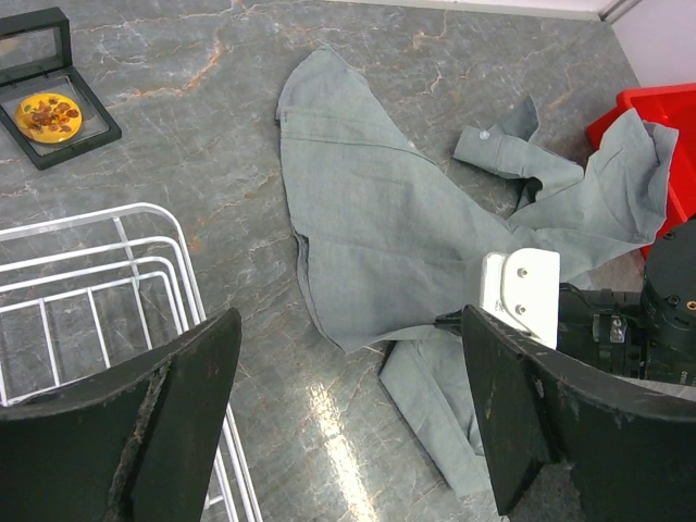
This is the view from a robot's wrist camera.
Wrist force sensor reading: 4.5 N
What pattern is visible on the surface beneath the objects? The surface has a grey, marble-like pattern with pale and rust-coloured veins.
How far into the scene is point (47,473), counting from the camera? 5.8 centimeters
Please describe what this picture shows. The picture shows a robot gripper holding part of a grey garment spread over a marbled surface, with a white wire rack, an open black case containing a round yellow-orange item, and a red container nearby.
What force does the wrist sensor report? 4.5 N
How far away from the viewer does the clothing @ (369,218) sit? 44.5 centimeters
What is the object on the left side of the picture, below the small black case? It is a white wire rack or basket made of coated metal bars.
